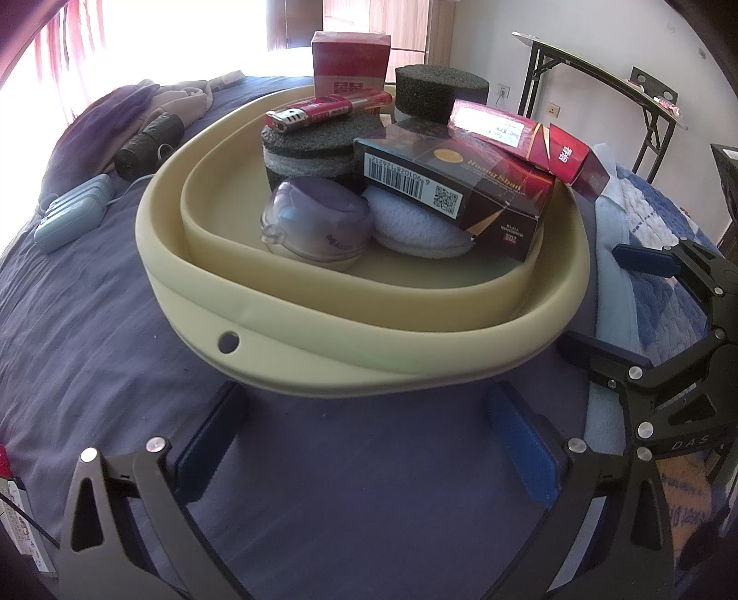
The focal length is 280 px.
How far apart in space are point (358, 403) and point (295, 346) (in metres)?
0.05

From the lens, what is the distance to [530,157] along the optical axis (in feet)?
0.33

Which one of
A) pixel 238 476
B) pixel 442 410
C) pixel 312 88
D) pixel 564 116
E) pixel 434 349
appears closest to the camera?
pixel 434 349

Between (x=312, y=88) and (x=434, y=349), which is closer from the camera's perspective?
(x=434, y=349)

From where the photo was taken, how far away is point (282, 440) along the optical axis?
0.328 feet

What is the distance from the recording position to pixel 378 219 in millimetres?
113

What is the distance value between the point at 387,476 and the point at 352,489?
0.01 metres

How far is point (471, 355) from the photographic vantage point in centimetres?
6.7

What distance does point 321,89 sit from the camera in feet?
0.52

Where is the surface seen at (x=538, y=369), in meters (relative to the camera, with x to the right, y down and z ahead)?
(0.092, 0.036, 0.127)

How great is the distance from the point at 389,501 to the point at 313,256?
9.9 cm

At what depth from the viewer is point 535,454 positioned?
64mm

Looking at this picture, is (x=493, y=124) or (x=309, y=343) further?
(x=493, y=124)

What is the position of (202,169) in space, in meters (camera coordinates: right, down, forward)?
(-0.092, -0.076, 0.130)

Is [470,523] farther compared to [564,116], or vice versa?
[564,116]

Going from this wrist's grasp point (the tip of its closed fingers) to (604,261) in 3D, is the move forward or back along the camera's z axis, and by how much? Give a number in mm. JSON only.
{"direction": "forward", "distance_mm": 43}

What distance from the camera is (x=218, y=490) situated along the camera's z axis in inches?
3.32

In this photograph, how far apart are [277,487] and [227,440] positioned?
0.03 metres

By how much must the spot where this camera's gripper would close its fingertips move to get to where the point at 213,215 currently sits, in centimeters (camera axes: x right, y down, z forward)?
(-8.0, -8.0, 0.1)

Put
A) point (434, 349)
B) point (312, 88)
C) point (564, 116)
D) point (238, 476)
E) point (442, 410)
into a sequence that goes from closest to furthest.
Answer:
1. point (434, 349)
2. point (238, 476)
3. point (442, 410)
4. point (312, 88)
5. point (564, 116)

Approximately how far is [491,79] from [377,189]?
6.721 ft

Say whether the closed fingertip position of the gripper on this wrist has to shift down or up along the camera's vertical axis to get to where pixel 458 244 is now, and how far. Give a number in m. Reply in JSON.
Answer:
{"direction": "up", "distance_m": 0.058}

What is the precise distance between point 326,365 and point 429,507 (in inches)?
2.99

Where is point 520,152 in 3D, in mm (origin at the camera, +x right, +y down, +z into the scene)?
(72, -68, 103)

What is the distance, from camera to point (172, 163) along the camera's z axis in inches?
4.63

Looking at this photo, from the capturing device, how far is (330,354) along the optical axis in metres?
0.07

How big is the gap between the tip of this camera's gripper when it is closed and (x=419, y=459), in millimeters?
48
